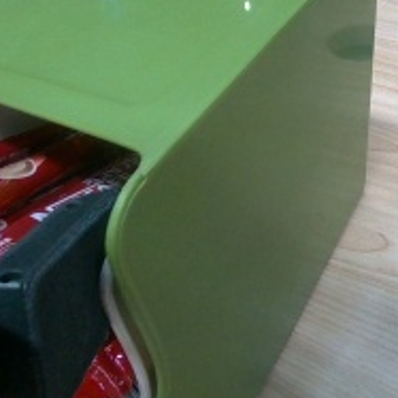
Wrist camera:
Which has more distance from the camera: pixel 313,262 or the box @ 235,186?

Pixel 313,262.

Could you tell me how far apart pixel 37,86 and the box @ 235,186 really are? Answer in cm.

5.0 centimeters.

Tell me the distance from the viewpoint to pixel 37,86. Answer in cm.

10.8 centimeters.

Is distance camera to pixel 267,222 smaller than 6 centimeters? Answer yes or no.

No.

